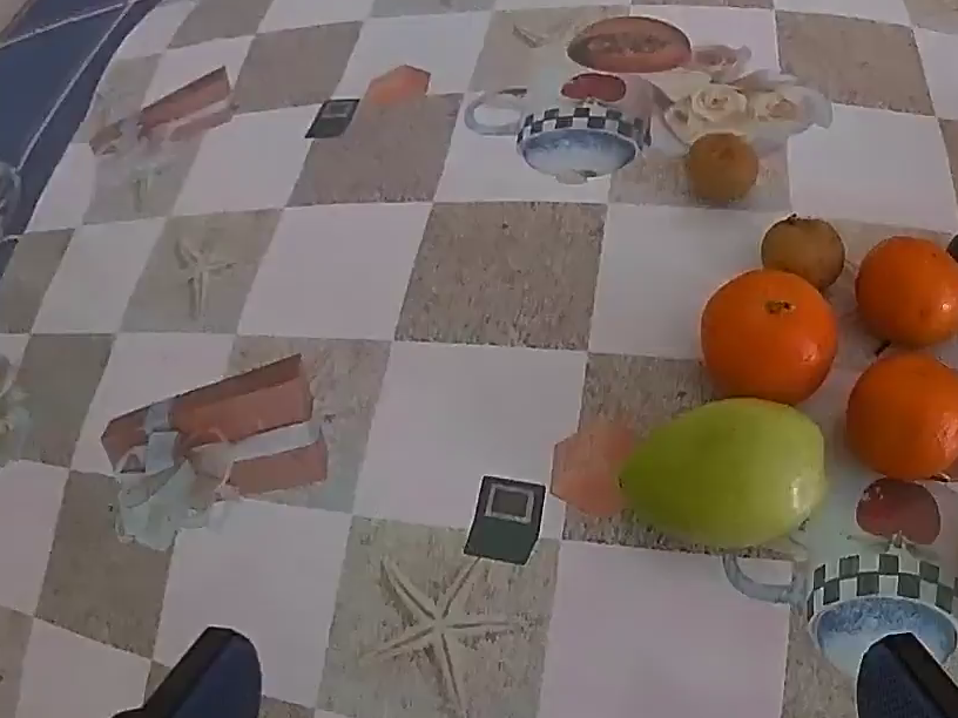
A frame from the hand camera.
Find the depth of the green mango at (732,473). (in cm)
I'd say 17.4 cm.

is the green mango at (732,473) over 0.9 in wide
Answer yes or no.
yes

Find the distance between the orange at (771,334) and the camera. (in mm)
Estimated at 188 mm.

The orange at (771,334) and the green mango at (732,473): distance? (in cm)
Roughly 4.2 cm in a straight line.

